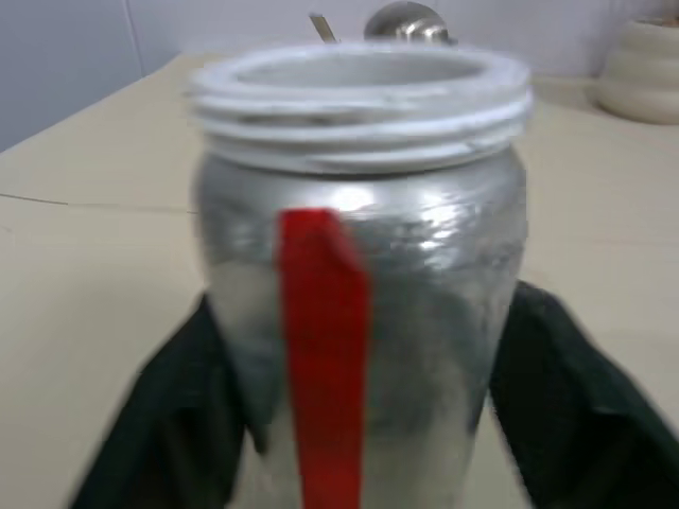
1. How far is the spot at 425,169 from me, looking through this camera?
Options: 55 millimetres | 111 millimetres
55 millimetres
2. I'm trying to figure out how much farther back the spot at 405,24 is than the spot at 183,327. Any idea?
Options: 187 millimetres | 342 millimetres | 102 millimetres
342 millimetres
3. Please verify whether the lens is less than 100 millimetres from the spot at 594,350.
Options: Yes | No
Yes
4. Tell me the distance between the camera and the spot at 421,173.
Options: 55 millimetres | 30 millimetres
55 millimetres
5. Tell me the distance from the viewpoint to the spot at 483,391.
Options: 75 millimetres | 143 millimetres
75 millimetres
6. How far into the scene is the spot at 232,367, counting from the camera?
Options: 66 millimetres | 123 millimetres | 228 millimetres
66 millimetres
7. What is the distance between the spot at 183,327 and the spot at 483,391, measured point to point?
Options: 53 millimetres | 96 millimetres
53 millimetres
